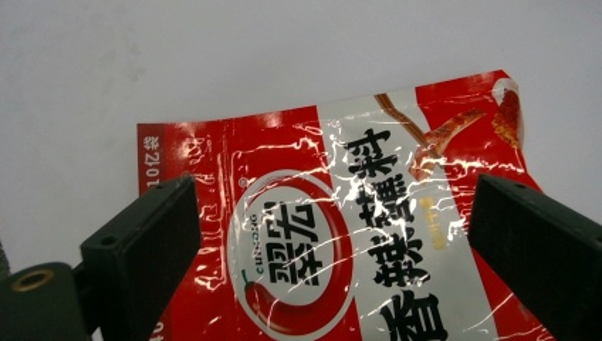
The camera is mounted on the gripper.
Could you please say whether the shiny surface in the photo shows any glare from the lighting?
Yes, bright glare spots.
How far does the packet located at (332, 233) lie from the point of view of this shot?
That's 16.0 centimetres.
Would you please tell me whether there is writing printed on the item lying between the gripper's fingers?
Yes, there is.
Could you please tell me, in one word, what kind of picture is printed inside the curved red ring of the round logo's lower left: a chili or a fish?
Chili
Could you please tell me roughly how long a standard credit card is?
A standard credit card is about 8.6 centimetres long.
